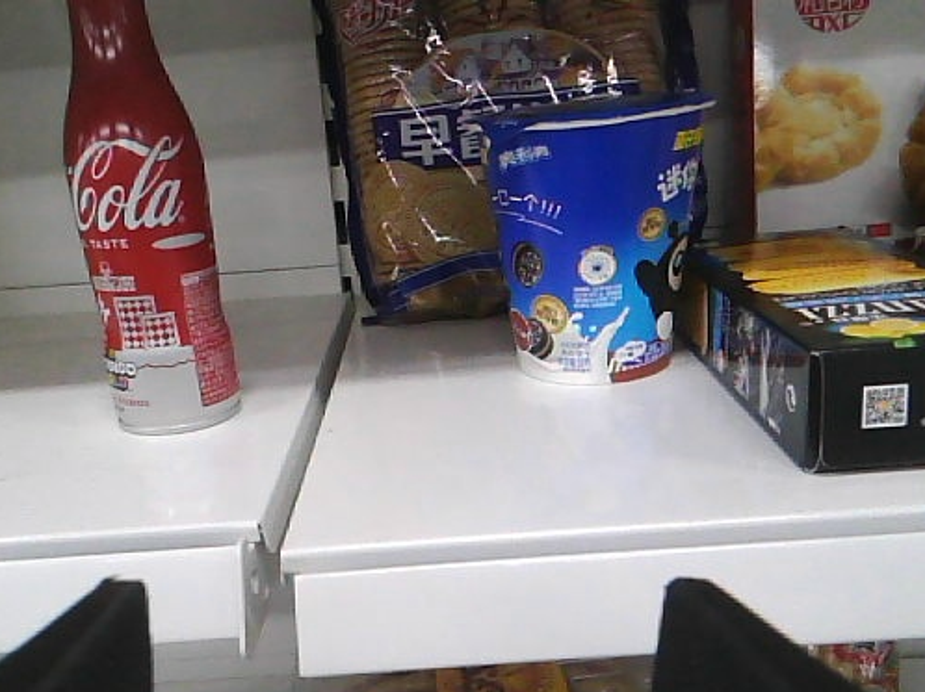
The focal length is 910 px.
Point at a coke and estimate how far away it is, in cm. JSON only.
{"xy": [132, 149], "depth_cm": 33.7}
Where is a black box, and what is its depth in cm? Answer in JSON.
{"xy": [855, 347], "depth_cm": 26.9}
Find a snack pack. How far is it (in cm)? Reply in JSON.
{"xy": [416, 69], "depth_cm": 48.1}
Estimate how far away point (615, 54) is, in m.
0.482
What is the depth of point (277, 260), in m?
0.607
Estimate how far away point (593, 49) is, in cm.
47.9
